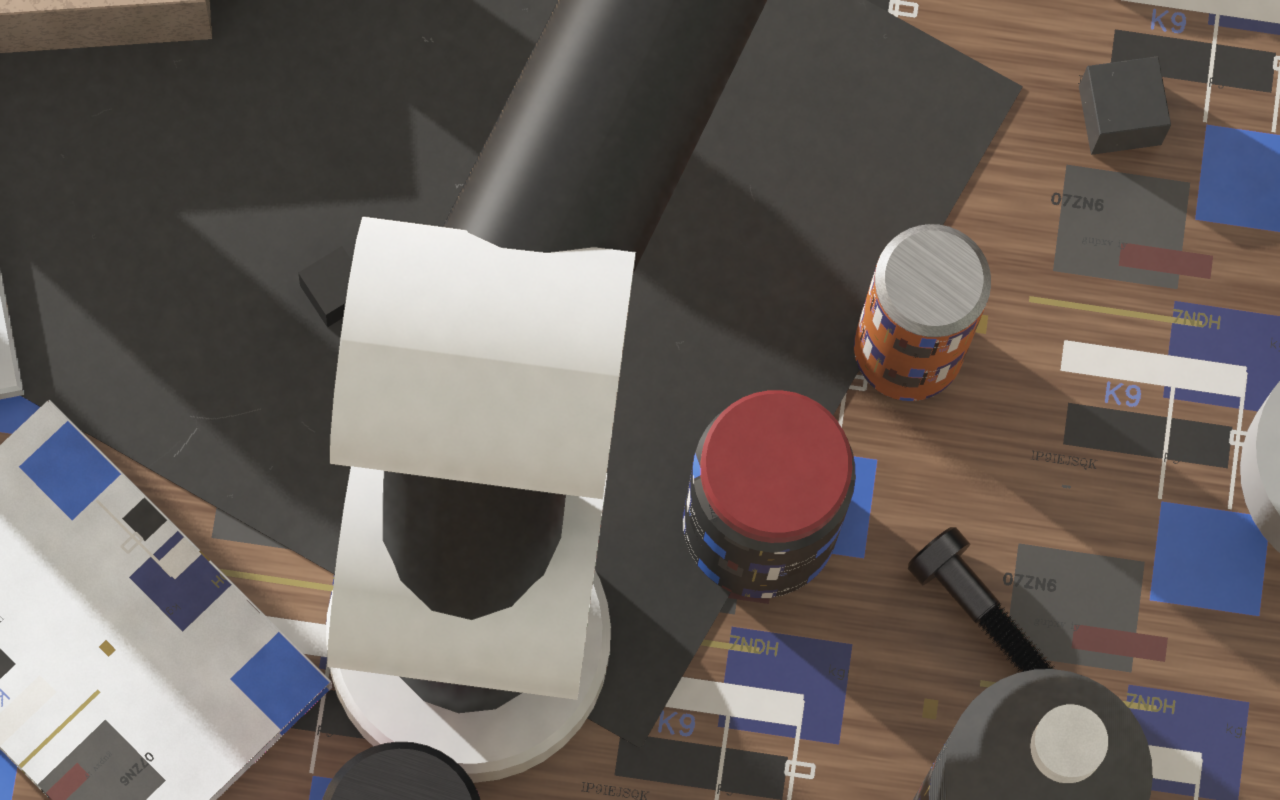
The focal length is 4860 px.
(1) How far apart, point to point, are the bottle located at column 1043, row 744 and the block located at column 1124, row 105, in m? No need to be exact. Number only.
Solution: 0.5
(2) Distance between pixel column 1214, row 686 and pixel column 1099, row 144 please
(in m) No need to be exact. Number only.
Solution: 0.3
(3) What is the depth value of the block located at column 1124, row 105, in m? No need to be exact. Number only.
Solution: 2.3
